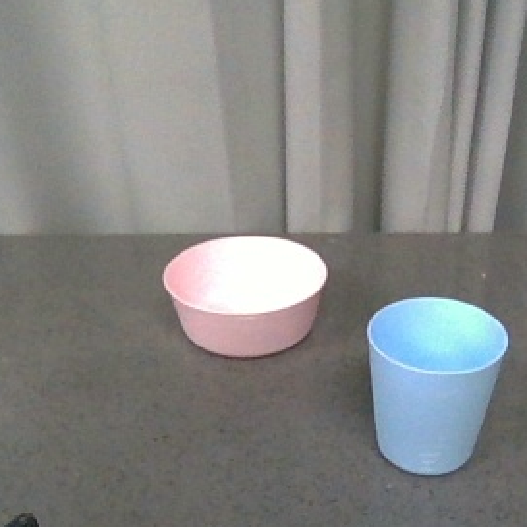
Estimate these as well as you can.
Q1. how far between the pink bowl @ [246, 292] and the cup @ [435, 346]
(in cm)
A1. 21.3

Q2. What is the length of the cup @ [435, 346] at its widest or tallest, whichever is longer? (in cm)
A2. 10.6

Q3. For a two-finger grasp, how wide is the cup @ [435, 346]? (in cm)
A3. 6.6

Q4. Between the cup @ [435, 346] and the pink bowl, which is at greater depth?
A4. pink bowl

